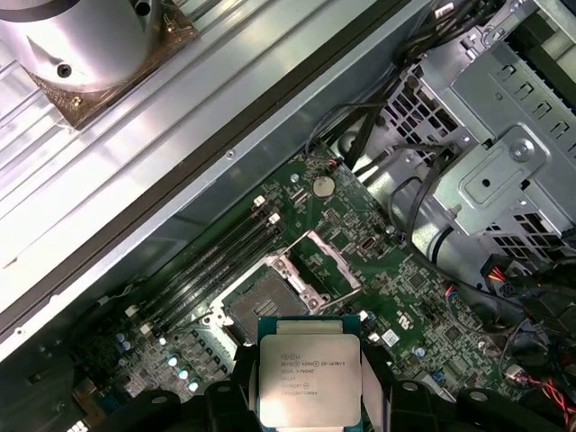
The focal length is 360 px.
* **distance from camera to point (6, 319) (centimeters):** 18
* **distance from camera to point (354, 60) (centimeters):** 19
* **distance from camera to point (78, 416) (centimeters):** 28
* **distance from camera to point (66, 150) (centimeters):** 36
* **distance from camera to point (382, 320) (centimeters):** 33
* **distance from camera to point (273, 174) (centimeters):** 33
